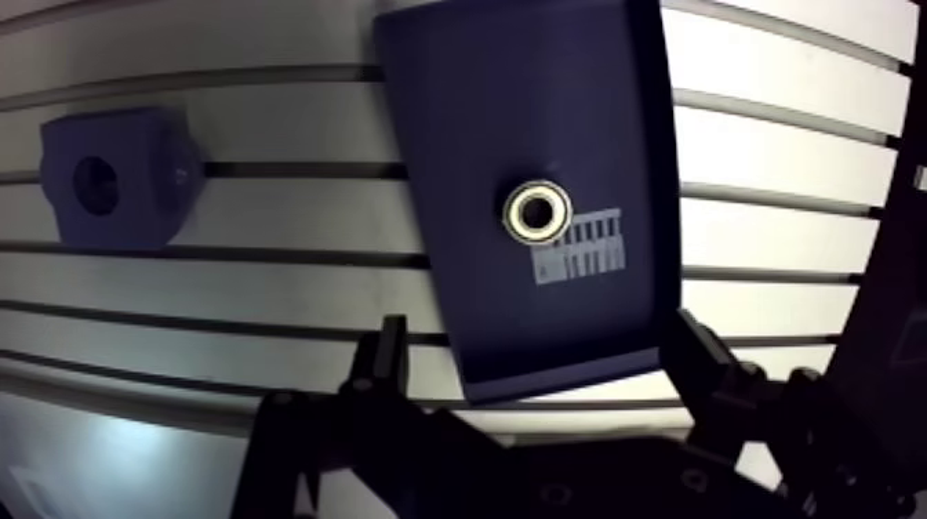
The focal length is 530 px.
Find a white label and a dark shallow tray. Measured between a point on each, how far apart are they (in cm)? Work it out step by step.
White label: pixel (584, 254), depth ≈ 27.6 cm
Dark shallow tray: pixel (529, 94), depth ≈ 24.1 cm
Difference in the image plane ≈ 8.3 cm
Depth difference = 27.6 - 24.1 = 3.5 cm
Distance = sqrt(difference in the image plane^2 + depth difference^2) = sqrt(8.3^2 + 3.5^2) = 9.0 cm
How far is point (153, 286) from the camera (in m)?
0.295
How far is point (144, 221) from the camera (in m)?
0.249
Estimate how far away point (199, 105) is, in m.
0.248
